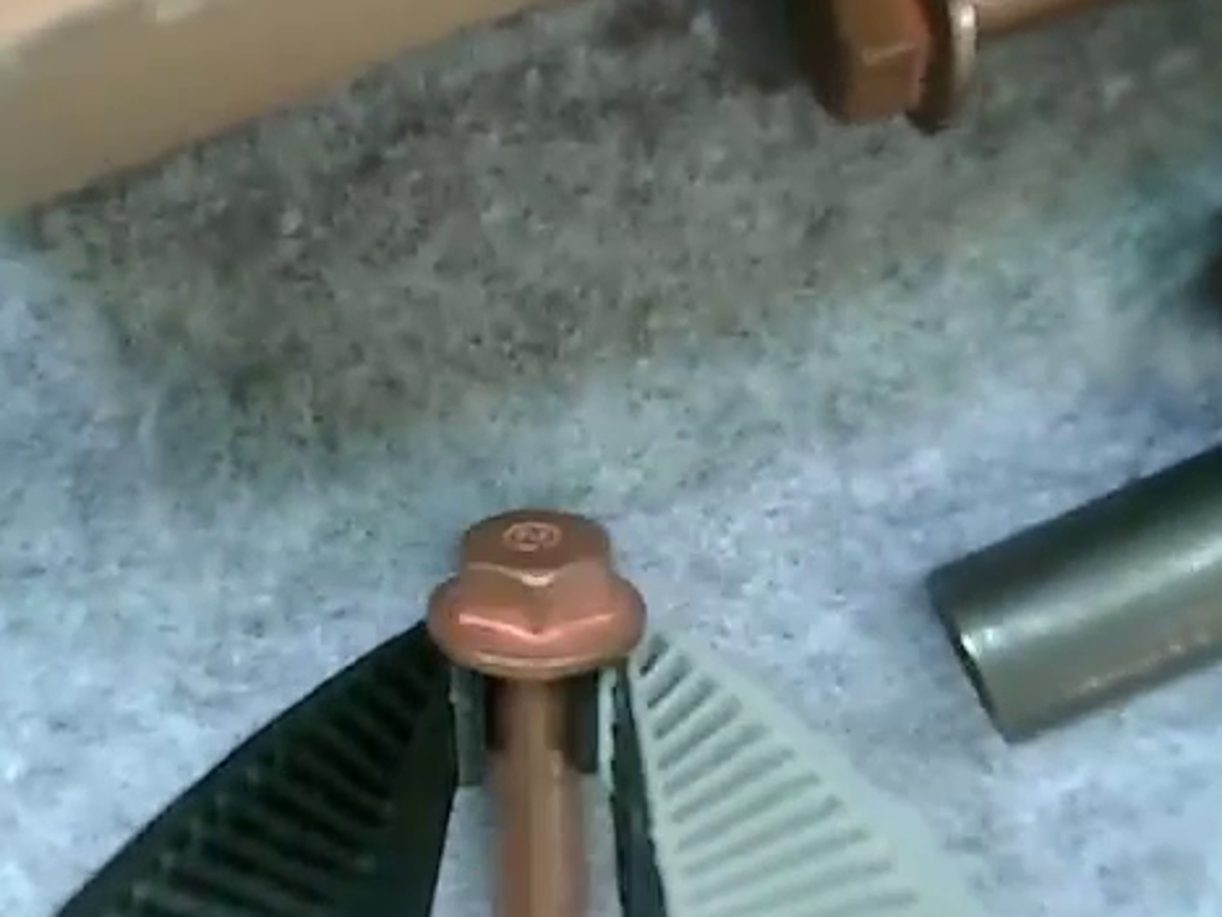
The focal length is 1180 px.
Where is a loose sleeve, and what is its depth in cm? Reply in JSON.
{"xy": [1152, 578], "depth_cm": 10.0}
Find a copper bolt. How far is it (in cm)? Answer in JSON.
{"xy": [533, 604], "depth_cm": 10.0}
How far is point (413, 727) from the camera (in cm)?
10.3
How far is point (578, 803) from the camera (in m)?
0.116
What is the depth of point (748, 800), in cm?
9.2
